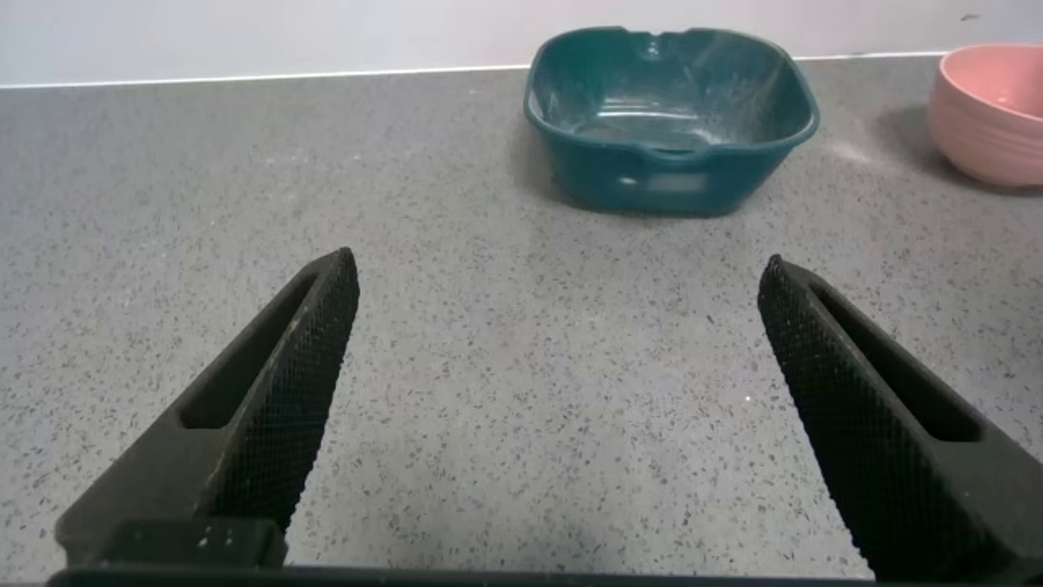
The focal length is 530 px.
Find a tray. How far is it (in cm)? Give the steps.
Location: (668, 155)
Edges: (528, 122), (818, 122)
Size in the image = 818 − 528 = 290 px
True size ≈ 19.8 cm
Distance from the camera = focal length × true size ÷ size in the image = 530 × 19.8 ÷ 290 = 36.2 cm
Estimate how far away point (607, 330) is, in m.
0.337
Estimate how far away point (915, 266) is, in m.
0.367
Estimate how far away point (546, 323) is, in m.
0.342
